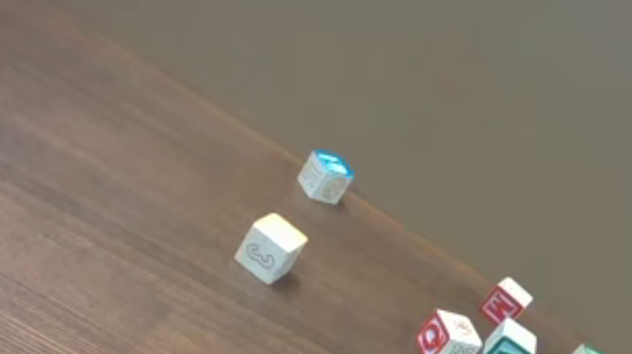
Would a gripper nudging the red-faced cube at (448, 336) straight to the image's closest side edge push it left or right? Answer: Right.
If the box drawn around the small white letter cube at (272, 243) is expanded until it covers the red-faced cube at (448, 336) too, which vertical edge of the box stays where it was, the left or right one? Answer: Left.
